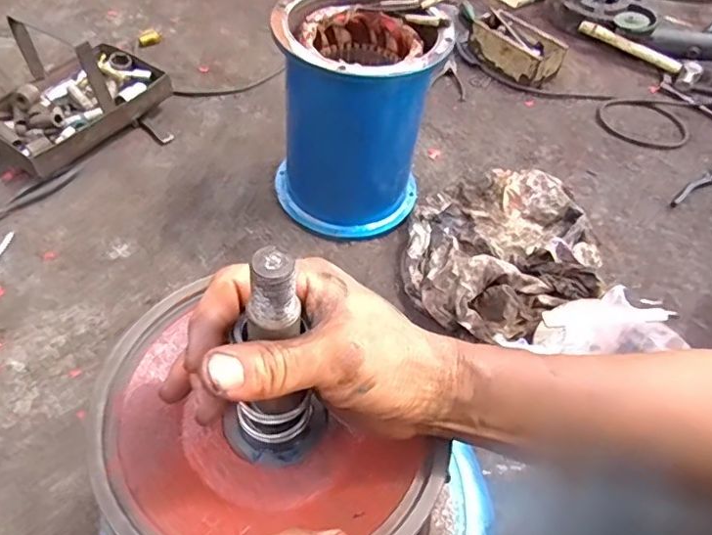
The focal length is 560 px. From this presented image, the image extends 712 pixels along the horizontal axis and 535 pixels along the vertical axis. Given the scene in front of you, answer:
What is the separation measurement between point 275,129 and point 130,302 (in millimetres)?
469

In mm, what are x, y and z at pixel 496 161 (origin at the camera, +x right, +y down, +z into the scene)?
(271, -204, 1099)

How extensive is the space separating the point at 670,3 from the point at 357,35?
1.137m

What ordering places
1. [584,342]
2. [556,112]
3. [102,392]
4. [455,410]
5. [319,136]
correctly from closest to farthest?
[455,410] → [102,392] → [584,342] → [319,136] → [556,112]

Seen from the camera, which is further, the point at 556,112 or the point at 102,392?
the point at 556,112

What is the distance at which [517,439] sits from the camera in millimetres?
288

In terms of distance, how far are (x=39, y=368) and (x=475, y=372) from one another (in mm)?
690

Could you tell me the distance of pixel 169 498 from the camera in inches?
11.74

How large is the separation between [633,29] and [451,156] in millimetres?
581

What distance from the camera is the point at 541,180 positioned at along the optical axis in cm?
101.8

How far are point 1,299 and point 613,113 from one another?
3.972ft

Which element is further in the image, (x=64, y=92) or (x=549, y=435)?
(x=64, y=92)

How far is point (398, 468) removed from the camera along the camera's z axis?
319mm

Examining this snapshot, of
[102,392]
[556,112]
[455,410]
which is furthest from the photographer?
[556,112]

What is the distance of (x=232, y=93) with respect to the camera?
1187mm

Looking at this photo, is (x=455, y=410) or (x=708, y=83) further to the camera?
(x=708, y=83)

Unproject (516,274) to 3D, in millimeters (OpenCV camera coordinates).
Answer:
(239, 11, 842)

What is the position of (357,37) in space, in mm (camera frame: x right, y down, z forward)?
(2, -360, 888)

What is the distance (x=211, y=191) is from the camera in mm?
995

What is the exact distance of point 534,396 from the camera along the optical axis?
282mm

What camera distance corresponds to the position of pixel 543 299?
2.865 ft

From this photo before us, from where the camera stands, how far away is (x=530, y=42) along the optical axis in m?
1.296
